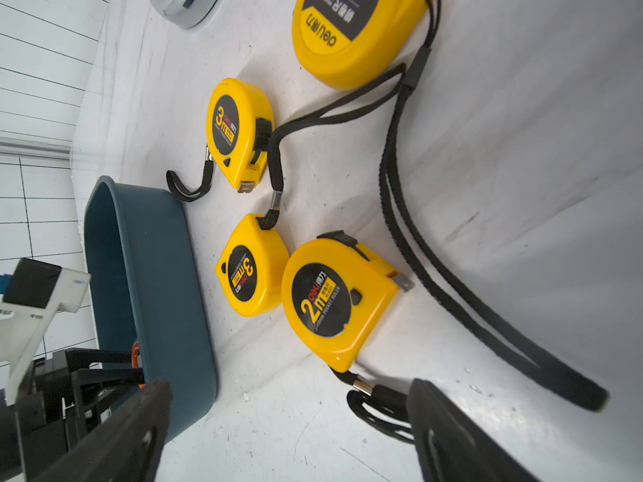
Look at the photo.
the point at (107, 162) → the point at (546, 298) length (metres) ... 0.576
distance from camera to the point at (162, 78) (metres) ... 0.277
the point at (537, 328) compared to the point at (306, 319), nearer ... point at (537, 328)
